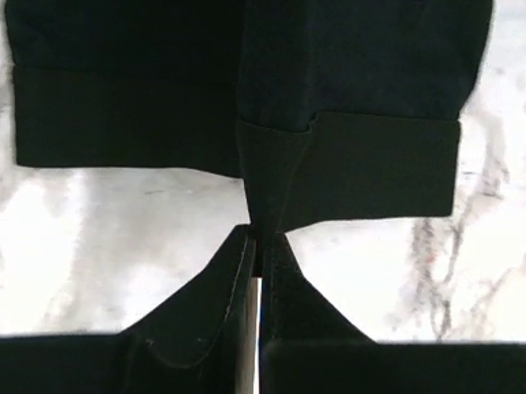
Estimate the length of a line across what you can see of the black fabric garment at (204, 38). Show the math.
True size: about 20.6 cm
Edge pixels: (8, 38), (485, 38)
Size in pixels = 485 - 8 = 477 px
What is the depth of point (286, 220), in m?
0.240
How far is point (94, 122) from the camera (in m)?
0.216
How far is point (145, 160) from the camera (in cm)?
22.7
